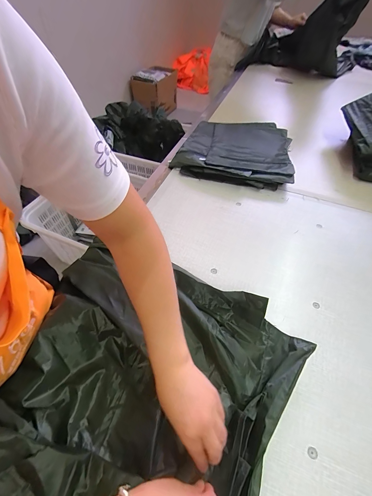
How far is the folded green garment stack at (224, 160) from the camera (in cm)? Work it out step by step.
Edges: (171, 159), (295, 173)
Actual size ≈ 42.4 cm
Apparent size = √((295 − 171)² + (173 − 159)²) = 125 px
Focal length ≈ 240 px
Distance = focal length × actual size / apparent size = 240 × 42.4 / 125 = 81.4 cm
